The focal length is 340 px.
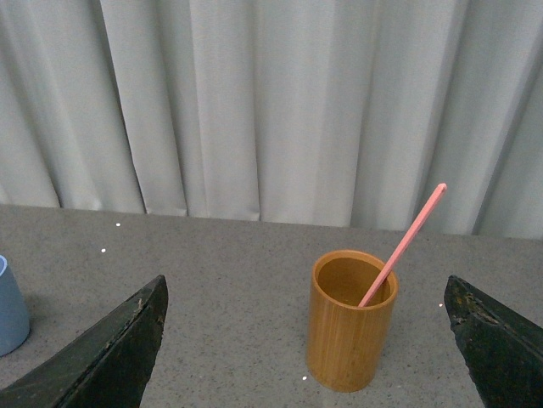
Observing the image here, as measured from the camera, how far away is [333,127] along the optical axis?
1.738 ft

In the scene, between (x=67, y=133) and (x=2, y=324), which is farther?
(x=67, y=133)

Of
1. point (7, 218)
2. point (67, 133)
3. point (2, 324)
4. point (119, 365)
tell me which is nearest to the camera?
point (119, 365)

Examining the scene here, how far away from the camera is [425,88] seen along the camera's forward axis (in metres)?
0.496

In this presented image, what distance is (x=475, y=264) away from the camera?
53.4cm

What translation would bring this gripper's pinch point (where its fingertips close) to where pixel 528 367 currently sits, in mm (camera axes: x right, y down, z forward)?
(47, 11, -29)

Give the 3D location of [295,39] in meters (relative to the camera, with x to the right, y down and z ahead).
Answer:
(0.034, -0.244, 0.486)

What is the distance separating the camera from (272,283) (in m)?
0.498

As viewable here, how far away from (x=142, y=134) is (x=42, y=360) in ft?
1.134

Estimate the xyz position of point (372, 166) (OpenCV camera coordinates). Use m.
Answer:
(0.181, -0.075, 0.605)

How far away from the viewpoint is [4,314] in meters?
0.378

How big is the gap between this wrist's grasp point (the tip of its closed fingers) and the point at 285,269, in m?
0.431

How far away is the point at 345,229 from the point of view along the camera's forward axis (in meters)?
0.615

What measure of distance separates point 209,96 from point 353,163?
26.1 cm

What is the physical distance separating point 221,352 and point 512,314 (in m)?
0.371

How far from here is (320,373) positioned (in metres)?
0.360

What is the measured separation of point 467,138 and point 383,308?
39.6 centimetres

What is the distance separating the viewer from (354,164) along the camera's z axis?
0.580 m

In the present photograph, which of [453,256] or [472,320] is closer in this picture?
[472,320]

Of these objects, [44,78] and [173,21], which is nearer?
[173,21]

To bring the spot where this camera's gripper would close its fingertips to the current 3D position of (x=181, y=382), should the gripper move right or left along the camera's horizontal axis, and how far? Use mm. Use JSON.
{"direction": "left", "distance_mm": 107}

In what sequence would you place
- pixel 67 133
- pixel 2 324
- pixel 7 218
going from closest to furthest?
pixel 2 324
pixel 67 133
pixel 7 218

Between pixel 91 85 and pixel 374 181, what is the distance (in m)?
0.503

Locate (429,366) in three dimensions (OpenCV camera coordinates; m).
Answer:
(0.181, 0.181, 0.383)

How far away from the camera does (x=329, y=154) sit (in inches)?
21.79

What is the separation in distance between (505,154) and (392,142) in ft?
0.622

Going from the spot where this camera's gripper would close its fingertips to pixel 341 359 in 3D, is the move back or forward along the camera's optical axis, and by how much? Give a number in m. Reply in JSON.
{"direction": "forward", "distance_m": 0.230}
